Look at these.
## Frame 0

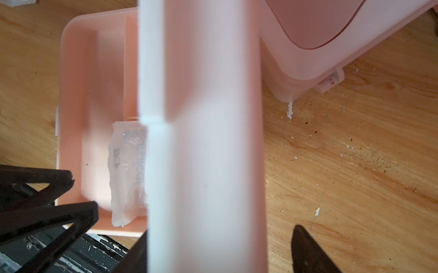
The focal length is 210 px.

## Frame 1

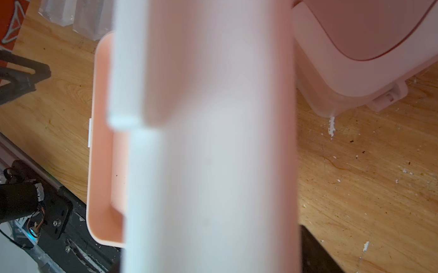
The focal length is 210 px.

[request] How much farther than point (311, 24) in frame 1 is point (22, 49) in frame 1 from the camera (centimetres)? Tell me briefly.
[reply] Around 38.3 centimeters deeper.
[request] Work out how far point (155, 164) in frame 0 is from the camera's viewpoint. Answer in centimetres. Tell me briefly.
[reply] Around 6.1 centimeters.
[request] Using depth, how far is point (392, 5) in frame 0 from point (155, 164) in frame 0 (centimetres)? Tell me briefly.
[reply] Just about 19.7 centimeters.
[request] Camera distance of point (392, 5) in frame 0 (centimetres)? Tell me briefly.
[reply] About 14.7 centimeters.
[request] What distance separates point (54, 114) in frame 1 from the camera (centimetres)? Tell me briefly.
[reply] 47.3 centimeters from the camera.
